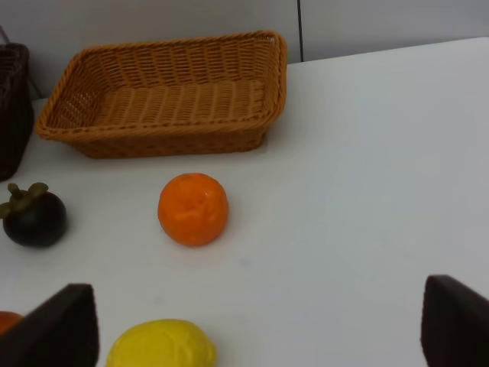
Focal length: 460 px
Turning the image 90 degrees clockwise, in which half would the yellow lemon land, bottom or top? -> Top.
If the centre marker had to be moved to sit on the yellow lemon, should the marker go right or left? -> Left.
